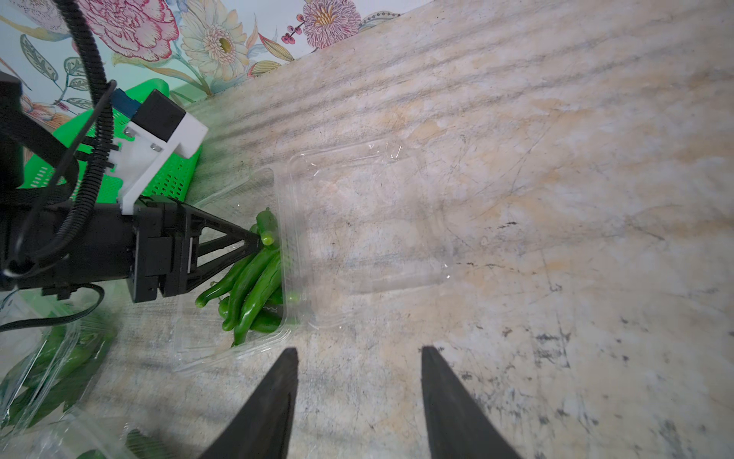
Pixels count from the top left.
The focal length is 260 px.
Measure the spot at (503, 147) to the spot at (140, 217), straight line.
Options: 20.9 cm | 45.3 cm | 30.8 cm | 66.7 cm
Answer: 30.8 cm
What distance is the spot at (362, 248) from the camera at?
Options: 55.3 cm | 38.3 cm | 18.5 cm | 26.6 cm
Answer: 26.6 cm
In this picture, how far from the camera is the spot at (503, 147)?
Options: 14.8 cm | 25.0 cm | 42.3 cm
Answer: 25.0 cm
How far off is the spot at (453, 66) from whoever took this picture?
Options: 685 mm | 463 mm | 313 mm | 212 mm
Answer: 313 mm
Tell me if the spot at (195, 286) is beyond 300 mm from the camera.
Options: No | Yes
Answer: No
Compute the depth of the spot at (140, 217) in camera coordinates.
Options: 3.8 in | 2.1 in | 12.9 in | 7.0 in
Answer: 7.0 in
